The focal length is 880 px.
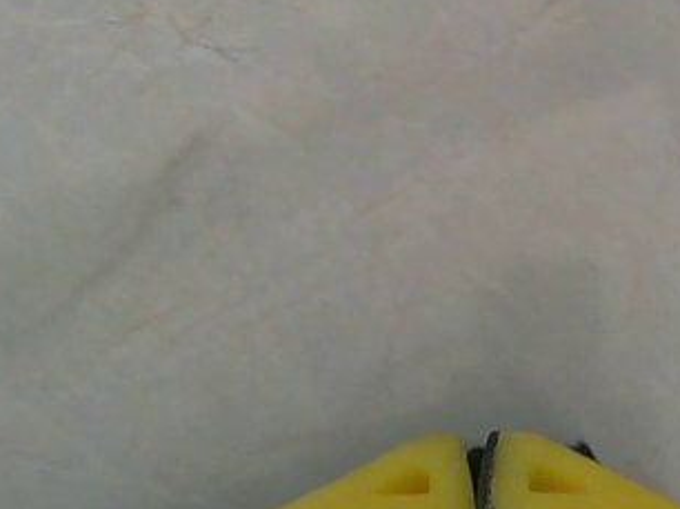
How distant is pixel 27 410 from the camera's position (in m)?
0.204

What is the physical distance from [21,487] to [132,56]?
9.7 cm

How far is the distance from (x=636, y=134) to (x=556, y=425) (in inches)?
2.50

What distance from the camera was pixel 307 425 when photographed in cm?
19.1

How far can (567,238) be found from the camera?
7.14 inches

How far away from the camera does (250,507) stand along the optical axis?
19.2 cm

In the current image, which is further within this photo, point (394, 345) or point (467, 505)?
point (394, 345)

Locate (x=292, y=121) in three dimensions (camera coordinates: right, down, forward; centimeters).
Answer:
(-1.0, -3.0, 19.6)

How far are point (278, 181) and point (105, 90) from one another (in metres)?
0.046

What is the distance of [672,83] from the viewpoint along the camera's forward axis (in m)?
0.178

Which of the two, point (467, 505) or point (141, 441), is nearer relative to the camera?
point (467, 505)

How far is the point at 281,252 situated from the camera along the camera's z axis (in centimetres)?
19.4

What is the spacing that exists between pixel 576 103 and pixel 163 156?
0.304 feet

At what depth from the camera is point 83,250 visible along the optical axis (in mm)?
204

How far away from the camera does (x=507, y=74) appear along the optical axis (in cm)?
18.6

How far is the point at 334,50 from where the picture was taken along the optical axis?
19.5 centimetres

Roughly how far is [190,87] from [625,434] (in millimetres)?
121

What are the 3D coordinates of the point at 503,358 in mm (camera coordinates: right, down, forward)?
(34, 22, 183)

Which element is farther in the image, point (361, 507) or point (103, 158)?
point (103, 158)

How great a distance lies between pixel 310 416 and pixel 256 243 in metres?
0.039

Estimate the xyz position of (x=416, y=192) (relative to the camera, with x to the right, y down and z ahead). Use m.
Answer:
(0.017, -0.014, 0.189)
